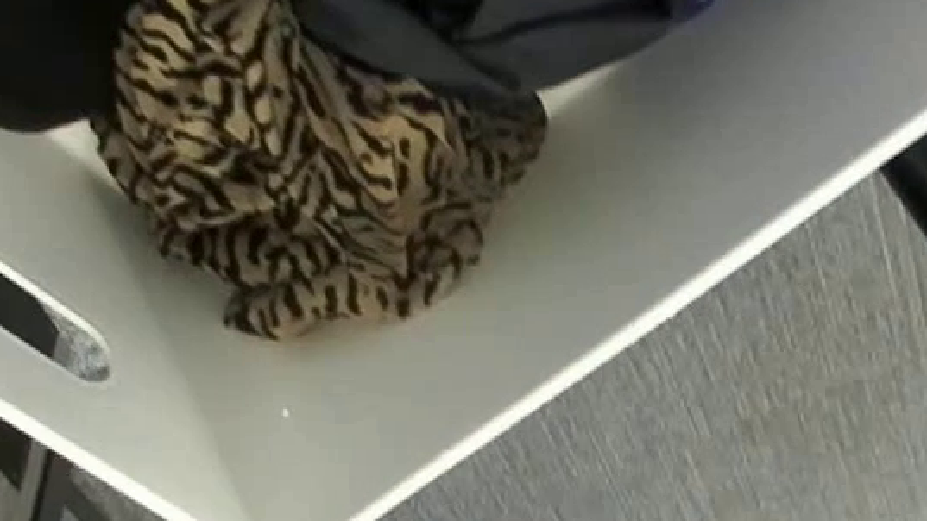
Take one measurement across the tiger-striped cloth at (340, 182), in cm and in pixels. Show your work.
Real size ≈ 16.3 cm
Edges: (120, 39), (470, 267)
Apparent size = √((470 - 120)² + (267 - 39)²) = 418 px
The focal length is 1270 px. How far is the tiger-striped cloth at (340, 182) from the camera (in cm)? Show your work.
Distance from the camera = focal length × real size / apparent size = 1270 × 16.3 / 418 = 49.5 cm
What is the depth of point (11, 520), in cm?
118.8
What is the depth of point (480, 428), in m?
0.485
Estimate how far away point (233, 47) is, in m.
0.441
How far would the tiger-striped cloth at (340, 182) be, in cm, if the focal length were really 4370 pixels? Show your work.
Distance from the camera = focal length × real size / apparent size = 4370 × 16.3 / 418 = 170.4 cm
